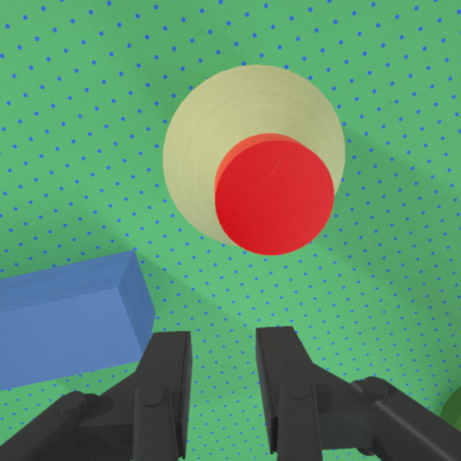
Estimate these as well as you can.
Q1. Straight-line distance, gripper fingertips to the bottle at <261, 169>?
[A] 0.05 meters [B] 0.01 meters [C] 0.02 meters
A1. A

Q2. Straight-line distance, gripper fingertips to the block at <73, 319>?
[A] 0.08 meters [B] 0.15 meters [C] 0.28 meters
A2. B

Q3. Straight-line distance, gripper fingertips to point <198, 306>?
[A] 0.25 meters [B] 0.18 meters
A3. B

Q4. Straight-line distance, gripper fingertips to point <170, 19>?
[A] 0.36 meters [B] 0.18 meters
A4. B

